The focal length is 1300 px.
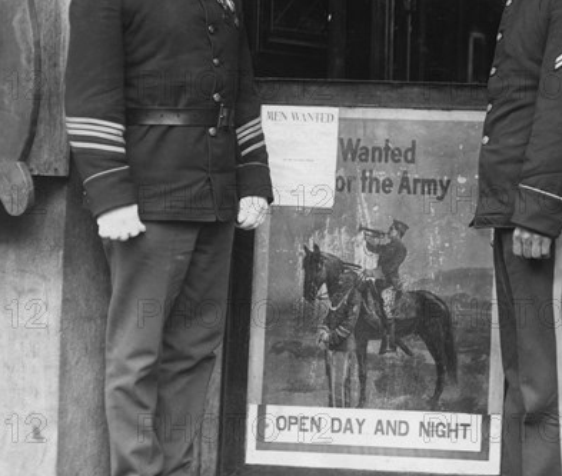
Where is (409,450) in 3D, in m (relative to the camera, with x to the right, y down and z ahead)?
(0.43, 0.71, 4.35)

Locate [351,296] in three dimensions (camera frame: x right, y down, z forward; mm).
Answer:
(235, 196, 4375)

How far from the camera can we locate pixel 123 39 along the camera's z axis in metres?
3.85

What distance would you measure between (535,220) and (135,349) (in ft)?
4.06

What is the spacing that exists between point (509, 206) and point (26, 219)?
153cm

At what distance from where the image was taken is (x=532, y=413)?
145 inches

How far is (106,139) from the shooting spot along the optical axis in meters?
3.75

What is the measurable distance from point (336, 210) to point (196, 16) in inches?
34.2

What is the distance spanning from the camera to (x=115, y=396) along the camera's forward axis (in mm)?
3904

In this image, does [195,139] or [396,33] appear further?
[396,33]

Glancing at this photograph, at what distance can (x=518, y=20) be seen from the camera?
3.71 metres

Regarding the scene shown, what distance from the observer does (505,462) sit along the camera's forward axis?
13.0 ft

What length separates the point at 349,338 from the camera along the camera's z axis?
4.38 metres

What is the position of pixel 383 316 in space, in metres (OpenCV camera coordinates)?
(0.34, 0.26, 4.36)

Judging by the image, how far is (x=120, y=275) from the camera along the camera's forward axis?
389 cm

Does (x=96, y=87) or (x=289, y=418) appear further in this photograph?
(x=289, y=418)

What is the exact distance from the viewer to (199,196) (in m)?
3.90

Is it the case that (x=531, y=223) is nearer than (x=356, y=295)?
Yes

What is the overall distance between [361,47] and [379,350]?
4.38ft

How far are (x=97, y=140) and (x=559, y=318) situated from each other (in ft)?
4.59

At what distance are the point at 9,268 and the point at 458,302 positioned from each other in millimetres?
1475
